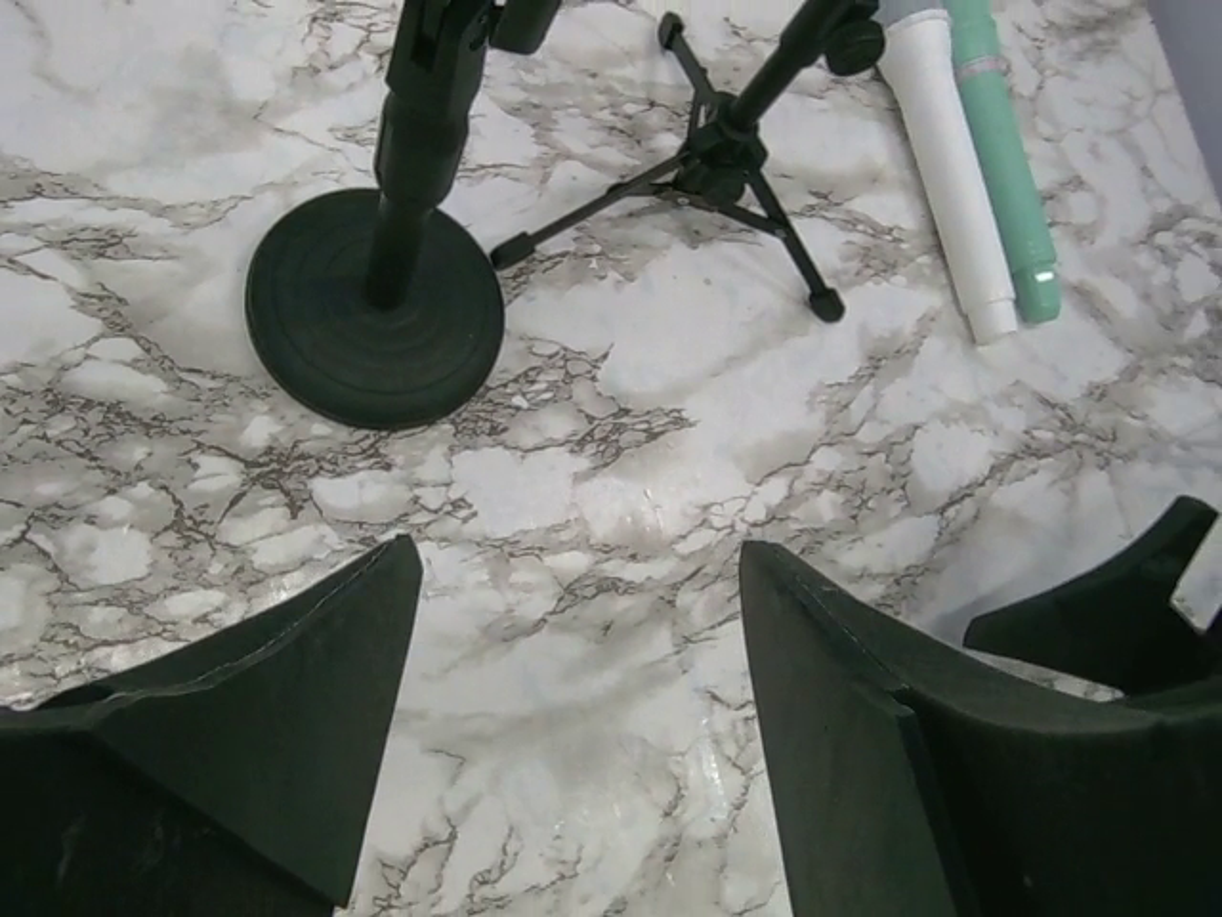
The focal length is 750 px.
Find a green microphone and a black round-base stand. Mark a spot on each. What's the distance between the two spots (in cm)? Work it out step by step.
Green microphone: pixel (1016, 201), depth: about 47.4 cm
Black round-base stand: pixel (396, 367), depth: about 31.6 cm
Gap in the image plane: about 37.2 cm
Depth gap = 47.4 - 31.6 = 15.8 cm
Straight-line distance = sqrt(gap in the image plane^2 + depth gap^2) = sqrt(37.2^2 + 15.8^2) = 40.4 cm
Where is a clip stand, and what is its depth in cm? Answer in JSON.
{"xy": [722, 153], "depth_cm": 35.0}
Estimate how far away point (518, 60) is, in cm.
39.2
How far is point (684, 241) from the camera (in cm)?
40.7
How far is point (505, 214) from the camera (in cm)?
36.9
